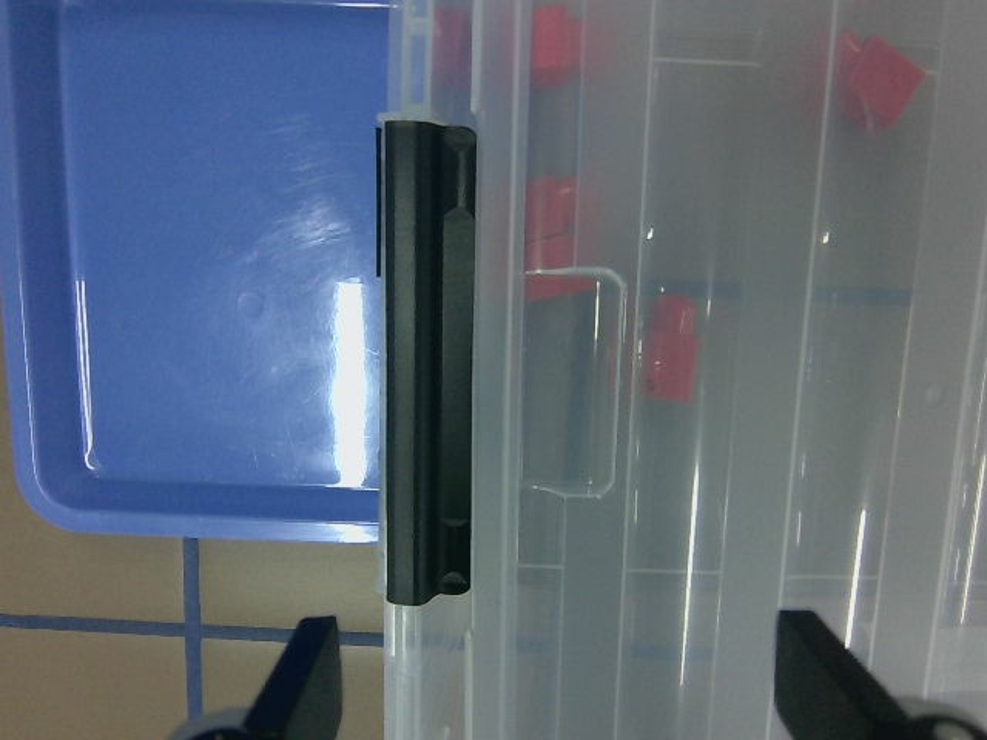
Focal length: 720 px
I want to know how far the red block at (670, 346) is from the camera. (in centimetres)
41 centimetres
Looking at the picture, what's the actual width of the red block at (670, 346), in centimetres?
3 centimetres
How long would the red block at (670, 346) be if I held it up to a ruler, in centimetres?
6 centimetres
